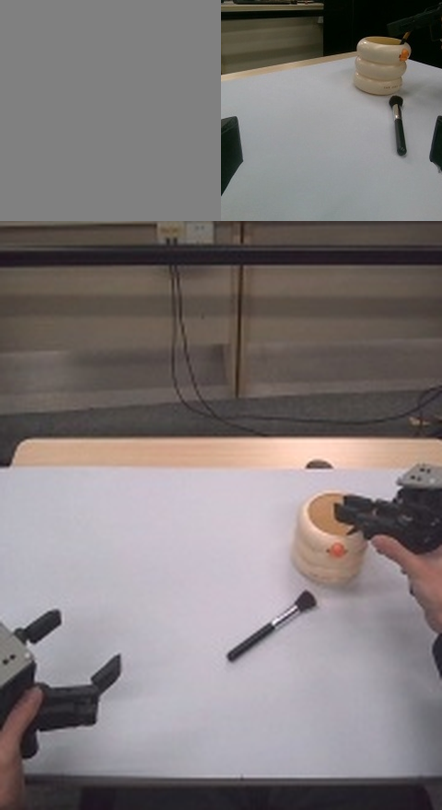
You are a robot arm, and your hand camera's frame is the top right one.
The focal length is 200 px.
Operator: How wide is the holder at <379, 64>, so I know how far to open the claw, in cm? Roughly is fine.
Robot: 9 cm
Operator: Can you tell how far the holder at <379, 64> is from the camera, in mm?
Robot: 372 mm
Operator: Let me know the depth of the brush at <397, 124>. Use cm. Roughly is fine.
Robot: 30 cm
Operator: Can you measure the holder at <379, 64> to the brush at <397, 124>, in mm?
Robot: 130 mm
